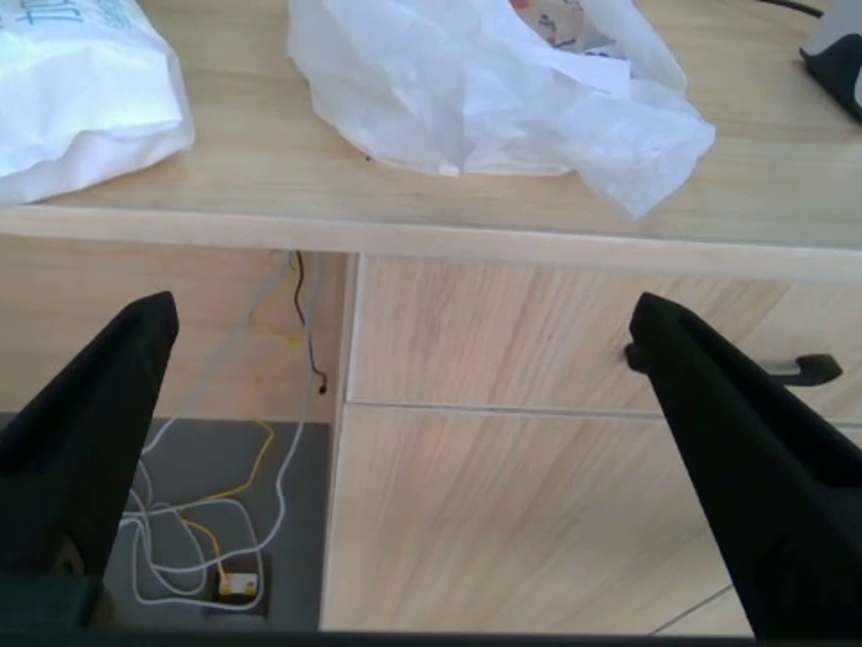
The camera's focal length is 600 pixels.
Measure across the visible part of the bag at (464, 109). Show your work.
Actual size ≈ 18.9 cm
Edge pixels: (315, 109), (695, 109)
Apparent size = 695 - 315 = 380 px
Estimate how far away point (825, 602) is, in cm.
7.8
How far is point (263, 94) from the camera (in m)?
0.354
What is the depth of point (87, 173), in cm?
26.5
